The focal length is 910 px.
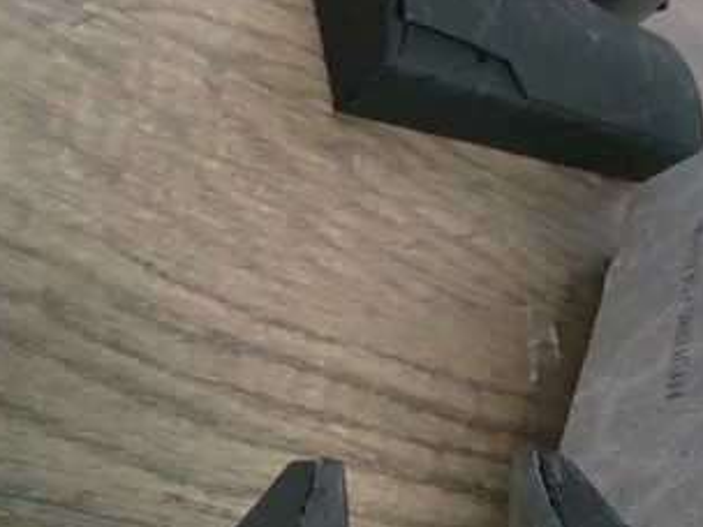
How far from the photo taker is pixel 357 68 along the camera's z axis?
0.244m

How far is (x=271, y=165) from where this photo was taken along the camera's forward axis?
9.02 inches

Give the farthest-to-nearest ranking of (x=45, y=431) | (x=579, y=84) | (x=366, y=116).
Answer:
(x=579, y=84), (x=366, y=116), (x=45, y=431)

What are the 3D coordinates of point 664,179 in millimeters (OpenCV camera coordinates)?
(102, -27, 286)

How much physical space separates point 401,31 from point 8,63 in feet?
0.319

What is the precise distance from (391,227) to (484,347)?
0.141 feet

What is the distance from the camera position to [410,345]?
0.779ft

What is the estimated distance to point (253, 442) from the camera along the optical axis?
0.197m

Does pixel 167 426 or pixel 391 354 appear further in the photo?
pixel 391 354

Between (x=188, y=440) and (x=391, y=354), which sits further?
(x=391, y=354)

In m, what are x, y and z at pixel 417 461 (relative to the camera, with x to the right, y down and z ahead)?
(0.016, 0.048, 0.224)

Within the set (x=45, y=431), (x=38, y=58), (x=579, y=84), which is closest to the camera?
(x=45, y=431)

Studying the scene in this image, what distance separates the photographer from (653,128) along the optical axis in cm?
30.8

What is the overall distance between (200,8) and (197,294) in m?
0.079

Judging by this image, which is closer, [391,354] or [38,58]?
[38,58]

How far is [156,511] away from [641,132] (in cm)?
20.7

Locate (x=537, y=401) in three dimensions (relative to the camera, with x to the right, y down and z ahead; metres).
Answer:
(0.054, 0.039, 0.262)

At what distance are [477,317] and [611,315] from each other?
0.038 m

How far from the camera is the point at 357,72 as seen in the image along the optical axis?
0.244m

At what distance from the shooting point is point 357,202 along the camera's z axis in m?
0.244

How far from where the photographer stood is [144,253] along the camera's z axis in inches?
7.74

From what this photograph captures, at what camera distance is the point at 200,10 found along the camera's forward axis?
0.762 feet

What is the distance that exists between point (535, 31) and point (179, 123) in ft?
0.384
